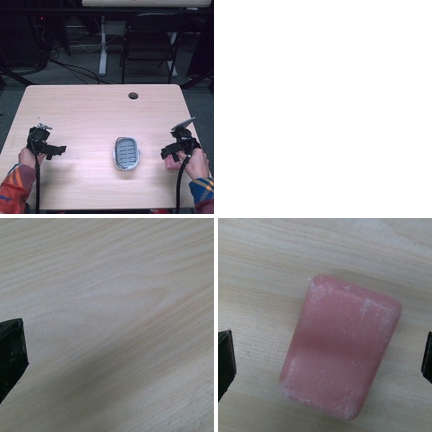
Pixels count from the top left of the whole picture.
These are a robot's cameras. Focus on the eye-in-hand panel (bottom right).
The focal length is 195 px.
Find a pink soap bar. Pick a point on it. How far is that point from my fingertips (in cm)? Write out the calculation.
Where the fingertips would meet: pixel (326, 335), depth: about 11.2 cm
Pink soap bar: pixel (340, 344), depth: about 10.9 cm
Ahead = object depth - fingertip depth = 10.9 - 11.2 = -0.3 cm
Right of the fingertips: about 0.8 cm
Down from the fingertips: about 0.4 cm
Total distance = sqrt(ahead^2 + right^2 + down^2) = sqrt((-0.3)^2 + 0.8^2 + 0.4^2) = 0.9 cm
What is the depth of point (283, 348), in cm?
14.3
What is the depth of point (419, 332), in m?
0.13
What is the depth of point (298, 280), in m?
0.13
